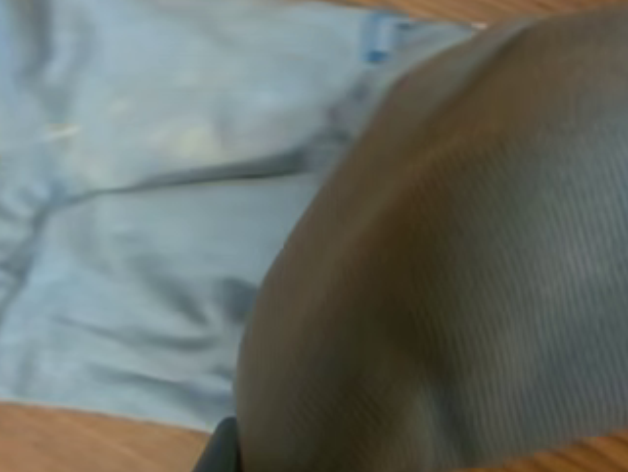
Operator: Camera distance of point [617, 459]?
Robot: About 294 mm.
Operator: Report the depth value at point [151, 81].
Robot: About 269 mm.
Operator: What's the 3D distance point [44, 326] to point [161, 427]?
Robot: About 72 mm.
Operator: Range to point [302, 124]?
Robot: About 268 mm.
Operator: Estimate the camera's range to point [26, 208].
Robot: About 277 mm.
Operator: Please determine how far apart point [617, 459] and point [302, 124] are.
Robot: About 206 mm.
